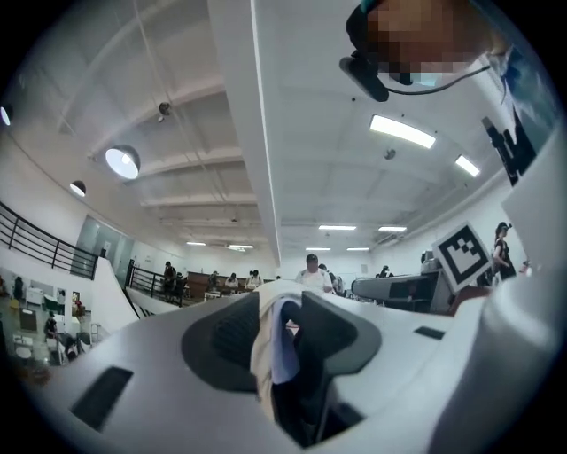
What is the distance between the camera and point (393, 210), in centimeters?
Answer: Its depth is about 452.3 cm.
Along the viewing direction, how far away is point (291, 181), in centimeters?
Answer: It's 356.9 cm away.
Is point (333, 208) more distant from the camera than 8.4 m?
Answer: no
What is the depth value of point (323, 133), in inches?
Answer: 90.7 in, roughly.
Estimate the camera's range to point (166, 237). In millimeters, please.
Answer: Point (166, 237) sits about 5463 mm away.
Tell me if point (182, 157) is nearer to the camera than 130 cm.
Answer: no
